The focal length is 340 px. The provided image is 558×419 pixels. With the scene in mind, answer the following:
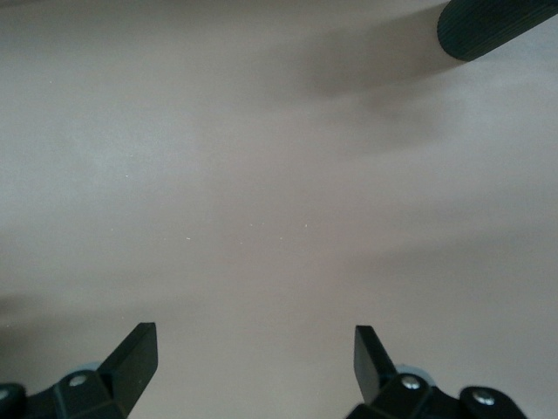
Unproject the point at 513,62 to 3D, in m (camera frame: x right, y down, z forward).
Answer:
(0.361, -0.231, 0.520)

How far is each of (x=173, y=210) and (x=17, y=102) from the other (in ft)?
0.997

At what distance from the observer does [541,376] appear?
59.7 centimetres

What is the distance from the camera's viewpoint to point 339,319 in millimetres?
586

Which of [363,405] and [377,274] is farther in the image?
[377,274]

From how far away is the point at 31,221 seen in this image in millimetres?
568

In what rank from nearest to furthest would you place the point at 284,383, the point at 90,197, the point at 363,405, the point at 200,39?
the point at 363,405 < the point at 200,39 < the point at 90,197 < the point at 284,383

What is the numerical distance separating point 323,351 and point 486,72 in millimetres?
532

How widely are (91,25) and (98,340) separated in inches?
20.80

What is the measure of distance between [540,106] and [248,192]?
1.593 feet

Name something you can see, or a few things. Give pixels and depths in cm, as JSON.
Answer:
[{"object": "black ribbed cylinder", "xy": [497, 27], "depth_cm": 40.2}]

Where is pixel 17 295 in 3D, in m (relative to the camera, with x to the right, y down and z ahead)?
(-0.466, 0.149, 0.589)

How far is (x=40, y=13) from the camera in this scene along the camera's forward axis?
519mm

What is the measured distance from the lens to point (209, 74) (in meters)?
0.529

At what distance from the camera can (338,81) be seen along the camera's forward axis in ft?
1.731

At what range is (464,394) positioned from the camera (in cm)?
9.8

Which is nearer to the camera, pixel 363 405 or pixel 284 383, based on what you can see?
pixel 363 405

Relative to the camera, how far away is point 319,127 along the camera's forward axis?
53.9 cm
